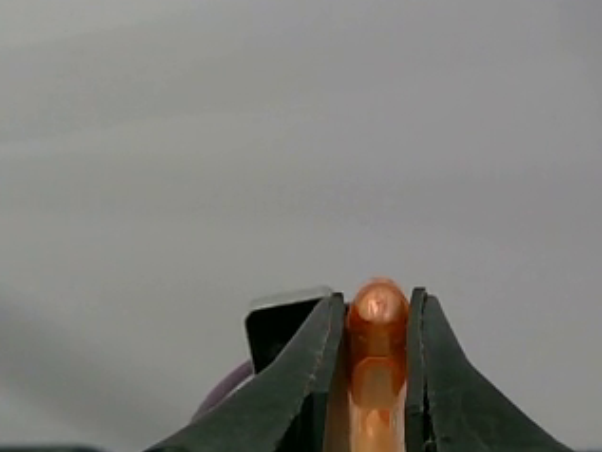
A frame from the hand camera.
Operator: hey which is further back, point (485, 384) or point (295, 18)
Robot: Point (295, 18)
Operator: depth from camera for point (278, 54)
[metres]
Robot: Approx. 0.720m
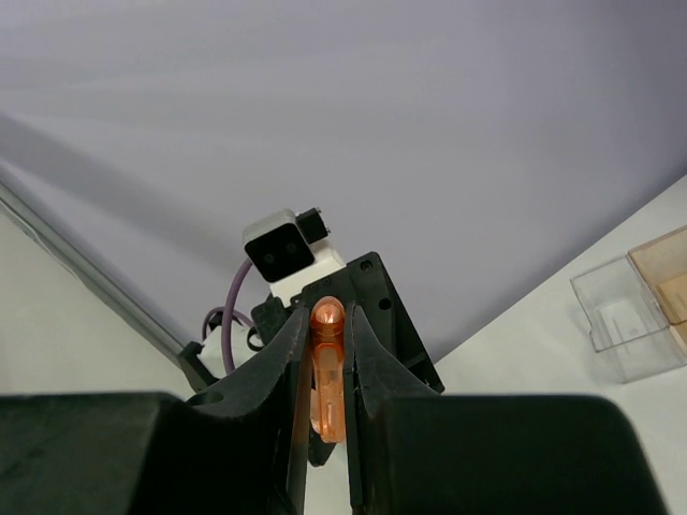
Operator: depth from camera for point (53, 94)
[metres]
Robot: Approx. 0.622m
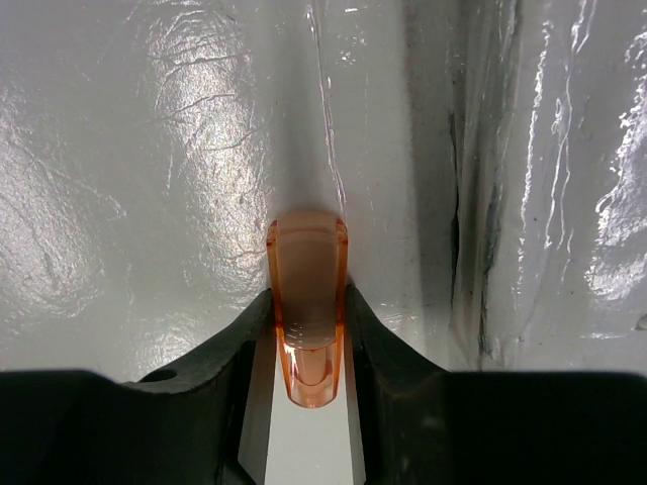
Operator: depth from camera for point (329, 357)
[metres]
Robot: Approx. 0.144m
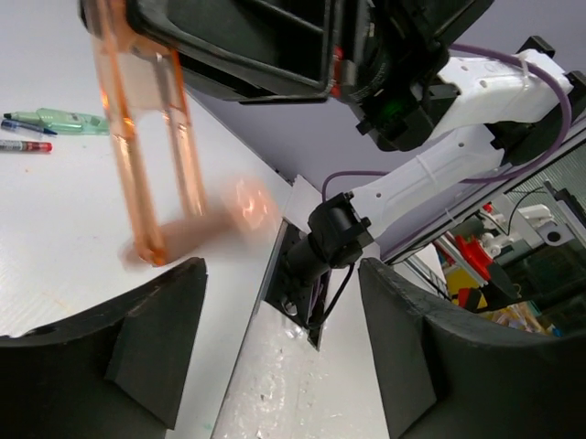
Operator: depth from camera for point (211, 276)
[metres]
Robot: Approx. 0.439m
